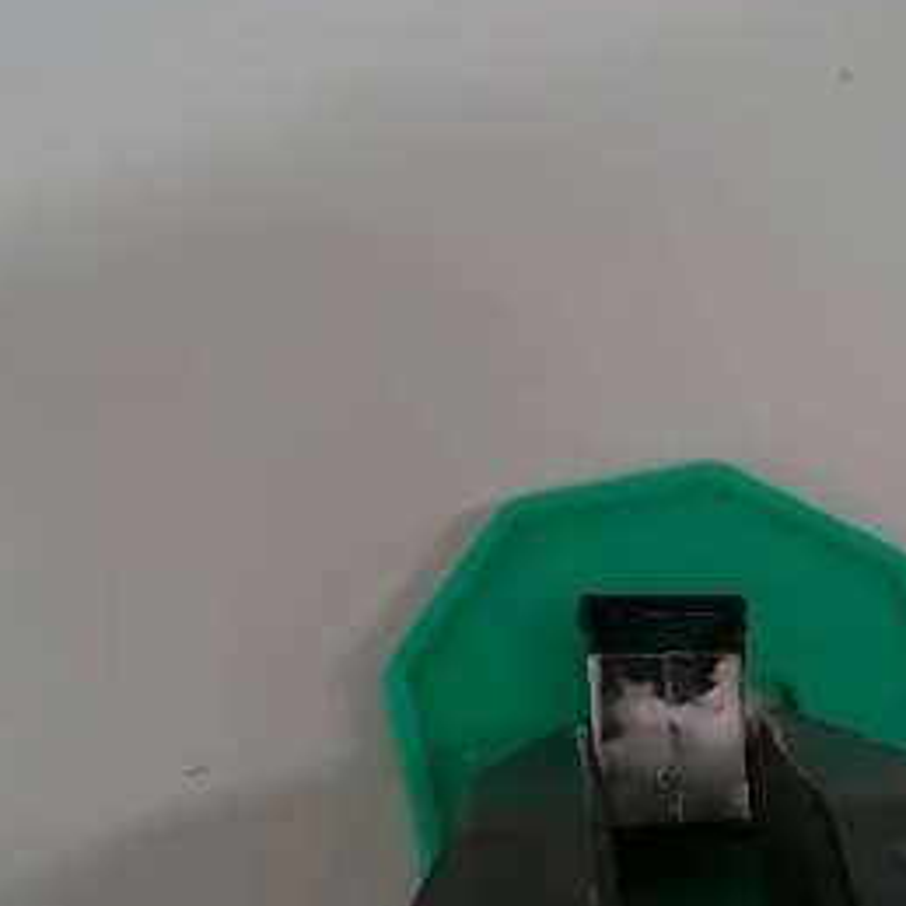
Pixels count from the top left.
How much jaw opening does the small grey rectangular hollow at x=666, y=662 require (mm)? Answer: That'd be about 12 millimeters.
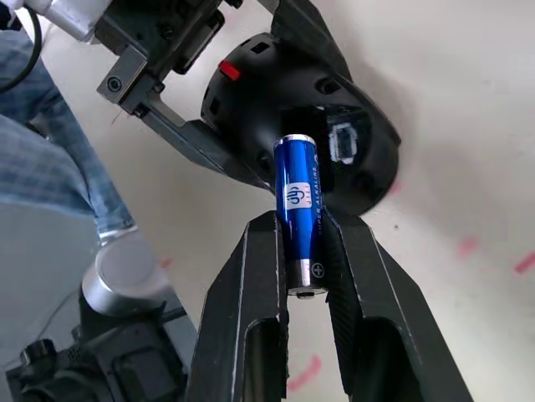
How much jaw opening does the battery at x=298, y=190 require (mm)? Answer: That'd be about 12 millimeters.
